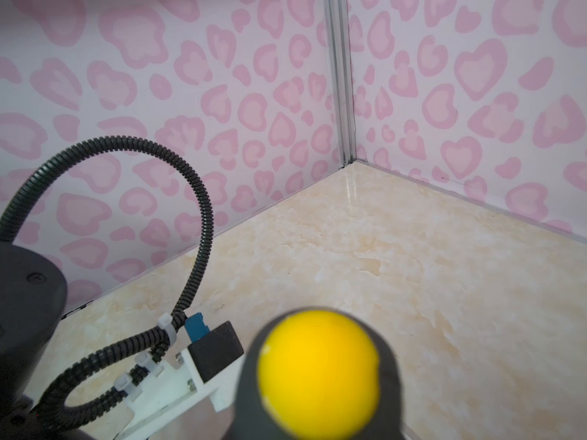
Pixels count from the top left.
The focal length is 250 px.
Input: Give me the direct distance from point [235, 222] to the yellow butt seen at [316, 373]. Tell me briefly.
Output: It comes to 57.3 cm.
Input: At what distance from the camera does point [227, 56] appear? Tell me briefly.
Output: About 47.5 cm.
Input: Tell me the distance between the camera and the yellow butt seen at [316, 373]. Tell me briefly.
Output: It's 5.9 cm away.
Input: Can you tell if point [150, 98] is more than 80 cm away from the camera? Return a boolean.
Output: False
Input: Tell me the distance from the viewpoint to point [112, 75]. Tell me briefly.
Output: Around 41.1 cm.
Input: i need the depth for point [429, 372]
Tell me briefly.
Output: About 23.6 cm.
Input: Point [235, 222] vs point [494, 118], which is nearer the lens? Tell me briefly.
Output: Going with point [494, 118].
